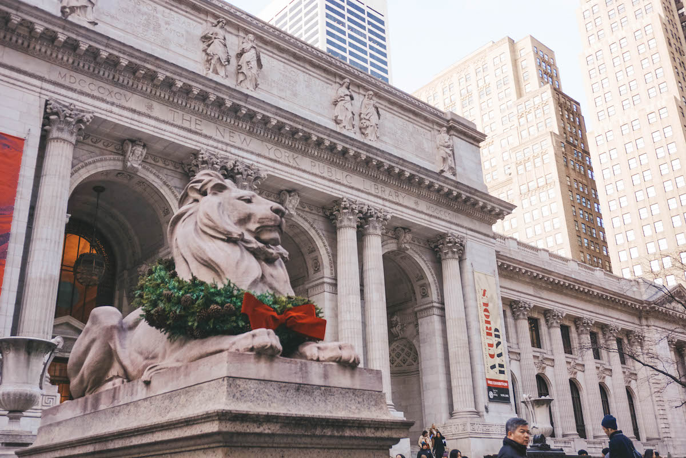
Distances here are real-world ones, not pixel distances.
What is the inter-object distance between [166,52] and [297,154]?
6915mm

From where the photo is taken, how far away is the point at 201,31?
27031 millimetres

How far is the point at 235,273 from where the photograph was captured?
21.4 feet

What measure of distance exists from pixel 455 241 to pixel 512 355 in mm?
12524

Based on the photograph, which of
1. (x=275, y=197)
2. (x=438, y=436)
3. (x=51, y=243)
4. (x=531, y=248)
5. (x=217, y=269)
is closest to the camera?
(x=217, y=269)

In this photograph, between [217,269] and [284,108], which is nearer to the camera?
[217,269]

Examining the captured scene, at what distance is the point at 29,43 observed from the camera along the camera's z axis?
2145cm

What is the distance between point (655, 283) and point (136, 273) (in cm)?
5548

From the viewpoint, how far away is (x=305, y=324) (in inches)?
244

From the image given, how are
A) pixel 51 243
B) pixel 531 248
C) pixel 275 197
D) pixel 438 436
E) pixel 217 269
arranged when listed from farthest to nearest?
pixel 531 248 → pixel 275 197 → pixel 438 436 → pixel 51 243 → pixel 217 269

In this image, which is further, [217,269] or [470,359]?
[470,359]

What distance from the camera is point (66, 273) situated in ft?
87.8

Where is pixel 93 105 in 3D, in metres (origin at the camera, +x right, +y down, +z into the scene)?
(-8.78, -4.35, 22.58)

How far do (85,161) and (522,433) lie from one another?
20.6 meters

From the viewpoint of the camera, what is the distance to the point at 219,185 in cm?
713

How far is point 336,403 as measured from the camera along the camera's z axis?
5.80 meters

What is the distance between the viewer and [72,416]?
7.30 meters

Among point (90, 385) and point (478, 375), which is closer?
point (90, 385)

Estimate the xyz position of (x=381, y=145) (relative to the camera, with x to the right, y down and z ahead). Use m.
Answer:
(1.94, -4.19, 32.31)

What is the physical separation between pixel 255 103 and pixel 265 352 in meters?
22.0

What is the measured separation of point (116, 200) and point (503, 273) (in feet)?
88.6

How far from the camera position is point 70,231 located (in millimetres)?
27578

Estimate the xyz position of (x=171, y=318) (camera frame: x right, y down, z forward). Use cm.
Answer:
(-165, 86, 617)
